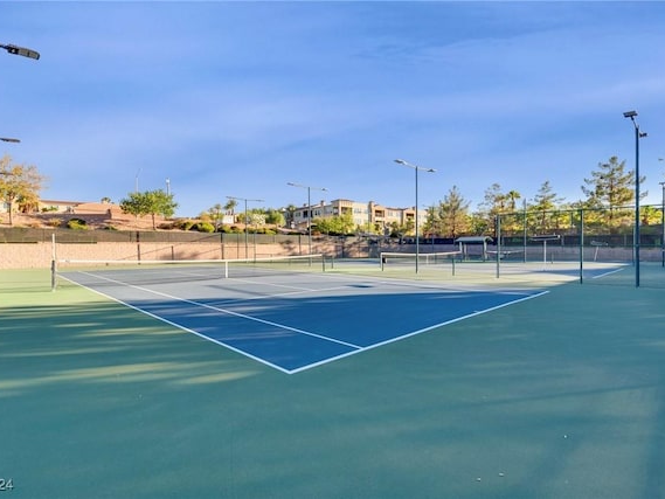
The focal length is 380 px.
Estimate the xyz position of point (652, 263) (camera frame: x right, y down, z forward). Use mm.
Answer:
(26253, 1154, 32336)

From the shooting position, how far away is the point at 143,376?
4.67 m

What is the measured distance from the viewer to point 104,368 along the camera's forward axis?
5.00m

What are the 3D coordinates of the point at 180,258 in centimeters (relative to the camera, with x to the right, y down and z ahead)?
(-1499, 92, 3745)

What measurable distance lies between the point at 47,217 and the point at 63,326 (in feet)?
175

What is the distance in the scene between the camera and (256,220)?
61478mm

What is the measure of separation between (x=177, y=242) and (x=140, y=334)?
32.6 metres

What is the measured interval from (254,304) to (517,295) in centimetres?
828

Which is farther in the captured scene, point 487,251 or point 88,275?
point 487,251

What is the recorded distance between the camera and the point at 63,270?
27632 mm

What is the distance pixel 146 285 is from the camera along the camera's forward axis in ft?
53.0

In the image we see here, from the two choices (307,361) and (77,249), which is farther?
(77,249)

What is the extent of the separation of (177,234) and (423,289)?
96.5ft

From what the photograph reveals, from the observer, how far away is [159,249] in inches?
1437

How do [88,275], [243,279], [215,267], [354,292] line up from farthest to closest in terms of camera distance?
[215,267], [88,275], [243,279], [354,292]

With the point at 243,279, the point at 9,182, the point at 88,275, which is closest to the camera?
the point at 243,279

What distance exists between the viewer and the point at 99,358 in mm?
5465

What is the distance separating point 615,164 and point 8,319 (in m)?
59.2

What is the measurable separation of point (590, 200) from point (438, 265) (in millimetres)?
31469

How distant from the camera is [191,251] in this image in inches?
1504

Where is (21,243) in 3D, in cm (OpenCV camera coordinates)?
(-2424, -45, 2925)

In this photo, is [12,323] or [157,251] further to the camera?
[157,251]

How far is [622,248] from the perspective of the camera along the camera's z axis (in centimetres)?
3570
